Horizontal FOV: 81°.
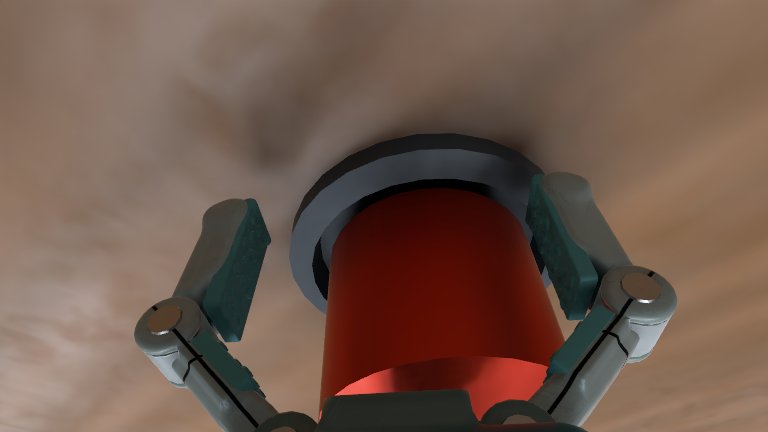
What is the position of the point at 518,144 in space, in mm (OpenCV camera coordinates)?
(40, -21, 133)

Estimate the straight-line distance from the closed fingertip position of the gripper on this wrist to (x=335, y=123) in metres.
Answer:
0.03

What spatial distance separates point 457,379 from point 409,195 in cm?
5.6

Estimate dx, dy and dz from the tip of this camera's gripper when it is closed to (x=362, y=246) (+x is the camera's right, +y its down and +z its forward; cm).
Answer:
(-0.9, 1.1, 0.7)

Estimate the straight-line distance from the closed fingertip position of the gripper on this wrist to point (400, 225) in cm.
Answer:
0.7

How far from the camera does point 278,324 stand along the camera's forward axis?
0.630 feet

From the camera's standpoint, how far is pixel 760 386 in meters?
0.25

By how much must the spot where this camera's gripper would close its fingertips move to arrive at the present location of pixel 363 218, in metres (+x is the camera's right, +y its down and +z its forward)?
(-0.009, 0.003, 0.015)

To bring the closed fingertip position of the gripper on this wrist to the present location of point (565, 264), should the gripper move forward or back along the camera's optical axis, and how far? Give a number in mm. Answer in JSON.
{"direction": "back", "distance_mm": 25}

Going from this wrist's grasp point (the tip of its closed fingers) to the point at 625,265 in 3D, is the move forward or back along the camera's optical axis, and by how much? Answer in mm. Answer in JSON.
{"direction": "back", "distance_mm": 32}

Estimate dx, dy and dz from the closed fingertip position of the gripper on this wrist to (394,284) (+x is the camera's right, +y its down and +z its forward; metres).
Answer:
(0.000, 0.020, -0.010)

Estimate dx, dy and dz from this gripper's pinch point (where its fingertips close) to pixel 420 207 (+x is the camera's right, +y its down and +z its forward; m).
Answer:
(0.008, 0.000, 0.007)

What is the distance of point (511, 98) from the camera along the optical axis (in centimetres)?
12.3

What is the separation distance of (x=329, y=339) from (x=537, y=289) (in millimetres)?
56

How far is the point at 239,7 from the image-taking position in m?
0.10

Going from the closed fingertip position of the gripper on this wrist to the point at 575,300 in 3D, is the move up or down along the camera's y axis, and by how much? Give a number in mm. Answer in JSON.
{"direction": "down", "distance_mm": 20}

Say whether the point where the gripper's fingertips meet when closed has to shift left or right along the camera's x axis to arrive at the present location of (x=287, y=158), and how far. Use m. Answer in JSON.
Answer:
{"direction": "left", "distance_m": 0.031}

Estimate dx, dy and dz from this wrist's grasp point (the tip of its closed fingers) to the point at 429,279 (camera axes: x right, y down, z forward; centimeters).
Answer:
(0.8, 1.8, -1.2)

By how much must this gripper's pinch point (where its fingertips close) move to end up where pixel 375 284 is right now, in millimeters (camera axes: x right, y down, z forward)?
(-5, 20, -7)

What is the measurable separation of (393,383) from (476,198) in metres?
0.06
